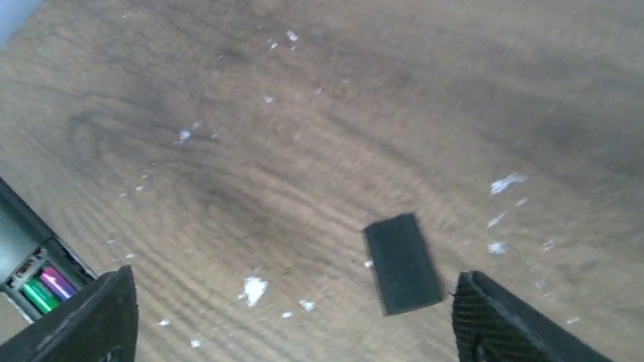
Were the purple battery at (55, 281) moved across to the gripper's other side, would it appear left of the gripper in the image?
no
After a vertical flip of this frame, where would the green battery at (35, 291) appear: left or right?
left
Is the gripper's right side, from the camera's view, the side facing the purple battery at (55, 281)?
no
